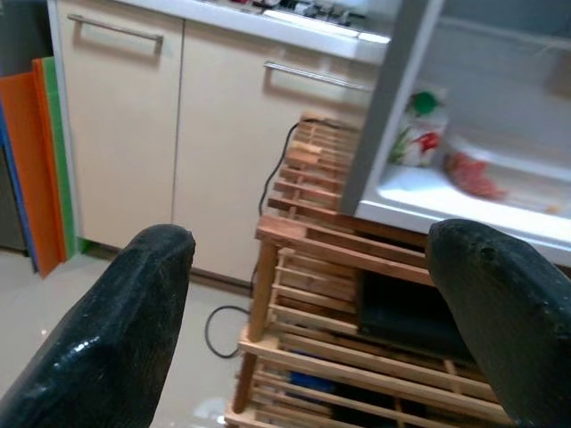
Q: Is the surface at (x=439, y=110) nearer the camera than the surface at (x=77, y=308), or is it the reverse?
A: surface at (x=77, y=308)
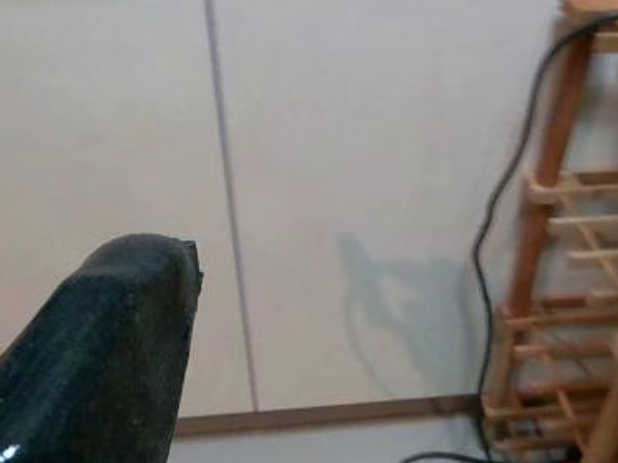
Q: Is the surface at (x=97, y=5) nearer the camera than the surface at (x=590, y=367), or is it the reverse?
A: surface at (x=97, y=5)
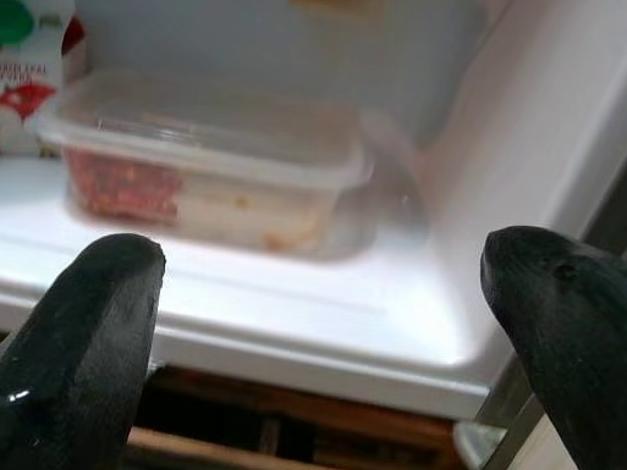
Q: Is the surface at (x=615, y=33) nearer the camera than the surface at (x=20, y=192), or is it the reverse?
A: surface at (x=615, y=33)
